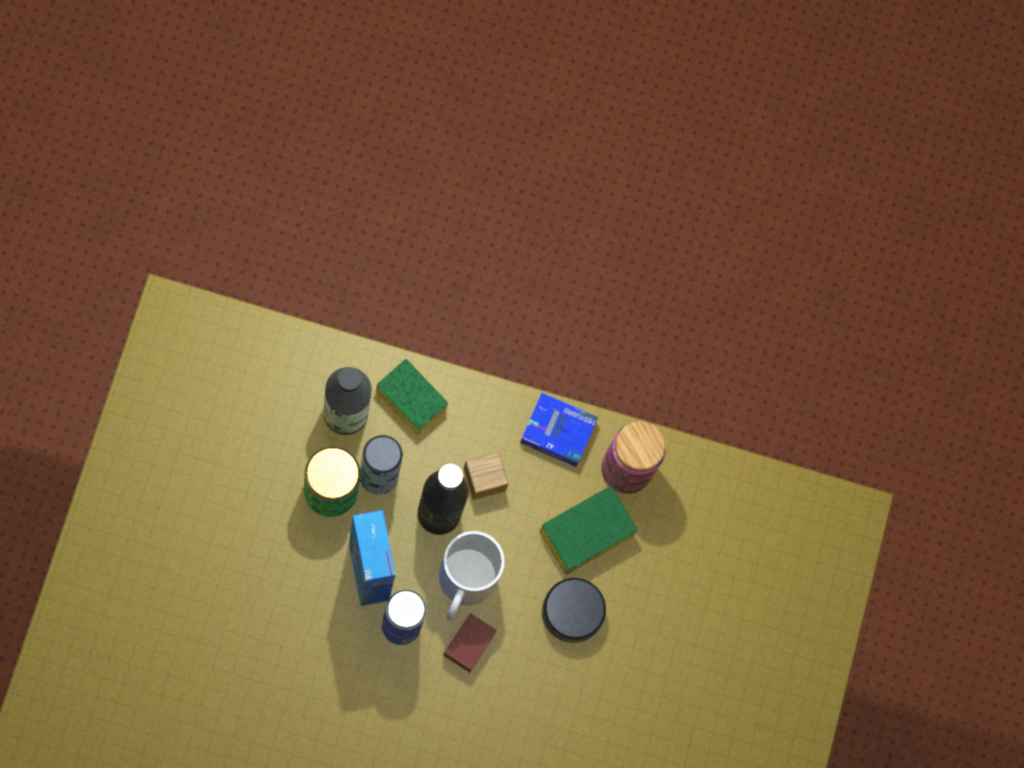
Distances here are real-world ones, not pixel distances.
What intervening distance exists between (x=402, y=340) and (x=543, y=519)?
31.66 inches

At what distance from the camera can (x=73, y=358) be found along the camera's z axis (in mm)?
4150

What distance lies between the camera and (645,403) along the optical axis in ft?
13.841

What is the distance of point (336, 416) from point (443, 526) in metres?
0.205

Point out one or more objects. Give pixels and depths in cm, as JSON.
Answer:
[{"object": "jar", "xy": [633, 457], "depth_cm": 336.7}, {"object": "can", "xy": [380, 464], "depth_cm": 334.2}]

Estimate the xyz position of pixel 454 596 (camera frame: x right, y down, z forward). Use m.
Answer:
(-0.077, 0.285, 3.407)

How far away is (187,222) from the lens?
13.870 ft

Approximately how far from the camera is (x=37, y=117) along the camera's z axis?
4.251m

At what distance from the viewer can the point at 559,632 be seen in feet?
11.180

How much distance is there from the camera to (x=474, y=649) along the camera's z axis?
3.398 meters

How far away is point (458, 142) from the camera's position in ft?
14.132

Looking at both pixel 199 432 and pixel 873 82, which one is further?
pixel 873 82

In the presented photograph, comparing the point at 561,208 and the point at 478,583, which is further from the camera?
the point at 561,208

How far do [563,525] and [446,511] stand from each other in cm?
19.6

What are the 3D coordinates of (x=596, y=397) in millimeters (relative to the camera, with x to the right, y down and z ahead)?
(140, 22, 4214)

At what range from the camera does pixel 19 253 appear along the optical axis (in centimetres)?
418.8

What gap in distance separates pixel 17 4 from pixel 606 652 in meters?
1.636
